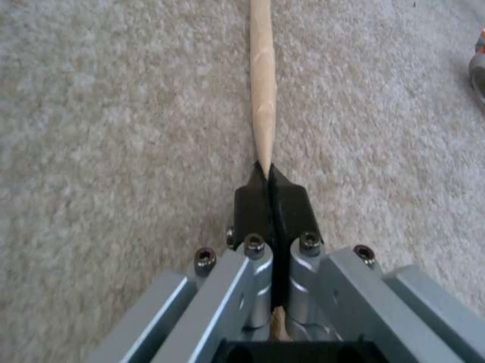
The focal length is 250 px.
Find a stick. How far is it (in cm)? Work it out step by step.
Location: (263, 83)
Opposite edges: (251, 89), (275, 88)
Apparent span = √((275 − 251)² + (89 − 88)²) = 24 px
Actual span ≈ 1.5 cm
Depth = focal length × actual span / apparent span = 250 × 1.5 / 24 = 15.6 cm
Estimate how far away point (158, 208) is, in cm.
10.0
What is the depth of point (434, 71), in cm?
26.2
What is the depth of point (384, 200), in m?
0.151
